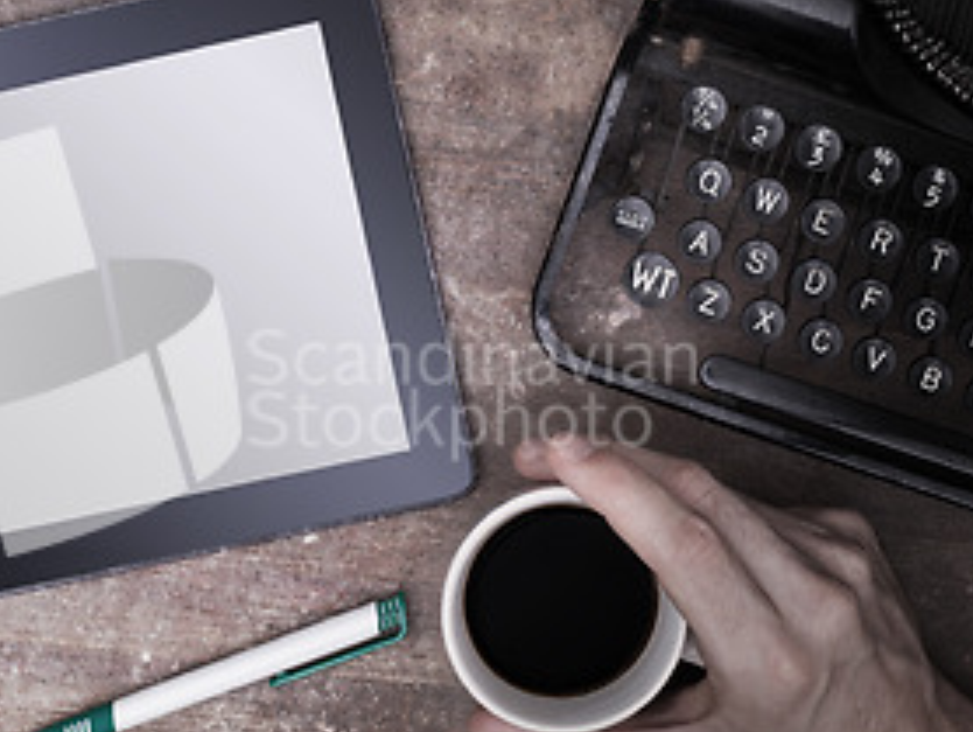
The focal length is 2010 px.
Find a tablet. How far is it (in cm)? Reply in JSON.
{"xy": [50, 288], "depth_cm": 63.6}
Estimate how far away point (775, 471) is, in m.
0.654
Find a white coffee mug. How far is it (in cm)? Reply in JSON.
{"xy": [547, 705], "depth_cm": 59.5}
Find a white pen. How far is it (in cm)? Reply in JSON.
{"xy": [225, 677], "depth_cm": 64.5}
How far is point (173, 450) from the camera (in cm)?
63.8
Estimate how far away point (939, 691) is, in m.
0.636
